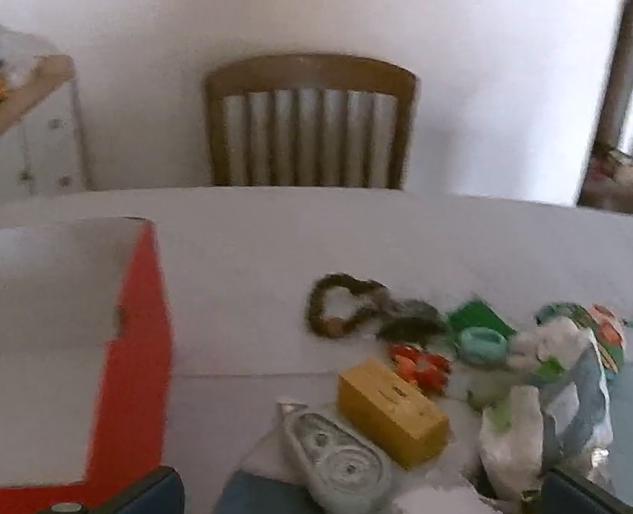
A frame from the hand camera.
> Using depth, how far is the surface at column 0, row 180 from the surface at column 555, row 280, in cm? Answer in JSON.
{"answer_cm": 84.4}
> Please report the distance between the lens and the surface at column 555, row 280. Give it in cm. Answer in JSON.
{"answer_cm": 50.0}
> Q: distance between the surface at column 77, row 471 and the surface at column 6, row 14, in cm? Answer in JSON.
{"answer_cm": 117.2}
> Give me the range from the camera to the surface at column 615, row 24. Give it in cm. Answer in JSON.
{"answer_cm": 115.0}
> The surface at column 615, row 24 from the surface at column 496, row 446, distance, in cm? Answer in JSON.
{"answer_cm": 126.8}
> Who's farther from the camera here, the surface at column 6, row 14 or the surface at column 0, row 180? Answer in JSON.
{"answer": "surface at column 6, row 14"}
